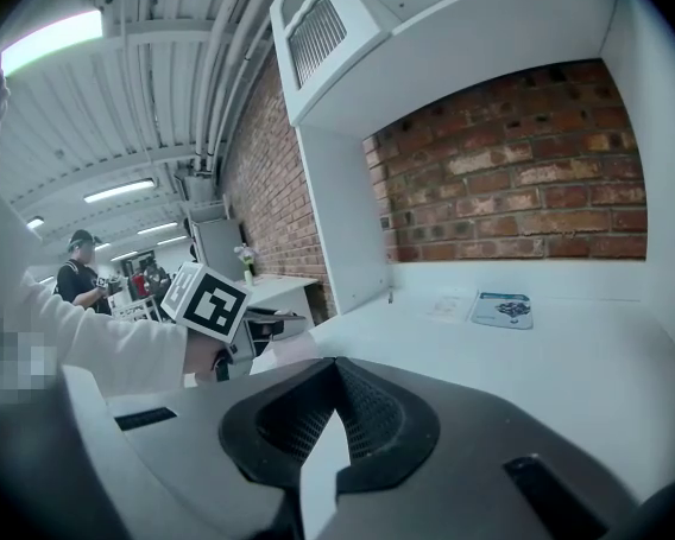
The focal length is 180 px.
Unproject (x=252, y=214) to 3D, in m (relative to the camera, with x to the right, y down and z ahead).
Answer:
(-0.890, -0.581, 1.737)

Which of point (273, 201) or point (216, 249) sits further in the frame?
point (216, 249)

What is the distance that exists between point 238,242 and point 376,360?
7.567ft

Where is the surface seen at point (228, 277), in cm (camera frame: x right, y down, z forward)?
(-133.8, 9.1, 203.0)

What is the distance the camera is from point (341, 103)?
0.321m

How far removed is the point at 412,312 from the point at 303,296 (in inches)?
29.04

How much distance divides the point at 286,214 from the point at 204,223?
141.9cm

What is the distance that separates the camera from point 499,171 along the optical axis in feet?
1.038

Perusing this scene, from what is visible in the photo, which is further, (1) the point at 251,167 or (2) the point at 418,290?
(1) the point at 251,167

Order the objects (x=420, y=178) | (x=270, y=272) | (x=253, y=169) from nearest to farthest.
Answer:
(x=420, y=178), (x=253, y=169), (x=270, y=272)

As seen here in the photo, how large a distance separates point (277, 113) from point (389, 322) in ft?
4.480

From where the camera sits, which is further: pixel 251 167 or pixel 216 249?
pixel 216 249

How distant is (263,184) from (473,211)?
146.7 centimetres

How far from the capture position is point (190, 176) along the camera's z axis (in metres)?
2.351

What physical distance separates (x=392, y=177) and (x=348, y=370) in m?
0.615

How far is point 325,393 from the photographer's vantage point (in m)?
0.094

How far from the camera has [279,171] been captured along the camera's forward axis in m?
1.090

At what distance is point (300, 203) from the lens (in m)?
1.017

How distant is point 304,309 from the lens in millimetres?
1029

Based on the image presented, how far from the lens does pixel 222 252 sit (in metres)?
1.982

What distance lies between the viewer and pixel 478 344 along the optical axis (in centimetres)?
23.2

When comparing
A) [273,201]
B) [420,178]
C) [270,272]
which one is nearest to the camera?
[420,178]

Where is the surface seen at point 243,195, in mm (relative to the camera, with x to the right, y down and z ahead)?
(-1078, -847, 1826)
